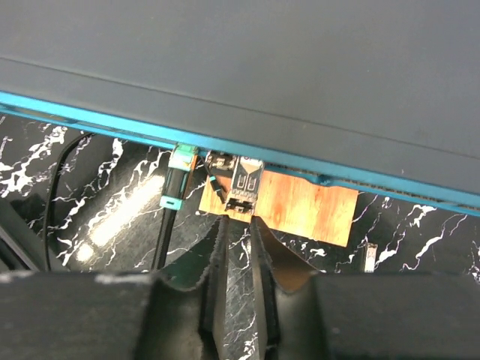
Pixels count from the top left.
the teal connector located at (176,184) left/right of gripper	Left.
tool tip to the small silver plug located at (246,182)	2.3 centimetres.
